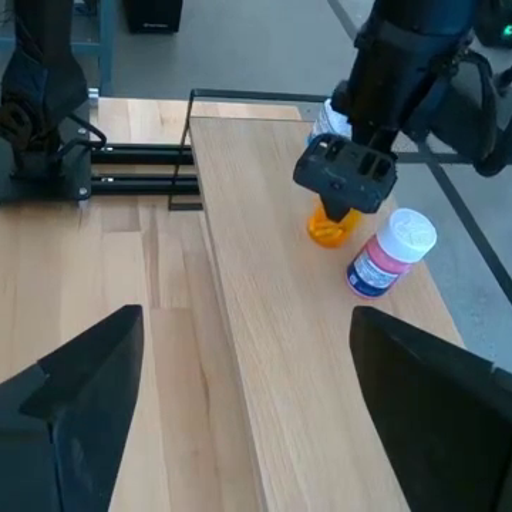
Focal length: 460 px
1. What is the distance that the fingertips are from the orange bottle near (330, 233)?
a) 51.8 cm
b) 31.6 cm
b)
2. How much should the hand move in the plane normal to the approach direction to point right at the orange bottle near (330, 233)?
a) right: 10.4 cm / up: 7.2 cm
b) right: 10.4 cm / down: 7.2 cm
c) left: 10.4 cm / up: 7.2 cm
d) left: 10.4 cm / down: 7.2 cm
b)
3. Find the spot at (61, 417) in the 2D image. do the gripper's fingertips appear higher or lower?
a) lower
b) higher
b)
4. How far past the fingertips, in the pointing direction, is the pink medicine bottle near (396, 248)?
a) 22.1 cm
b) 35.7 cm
a)
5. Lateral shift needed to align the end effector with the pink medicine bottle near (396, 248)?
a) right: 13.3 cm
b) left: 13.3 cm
a)
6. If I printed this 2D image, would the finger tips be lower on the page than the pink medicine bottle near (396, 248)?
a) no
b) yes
b)
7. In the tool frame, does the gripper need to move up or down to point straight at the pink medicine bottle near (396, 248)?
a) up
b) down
b)
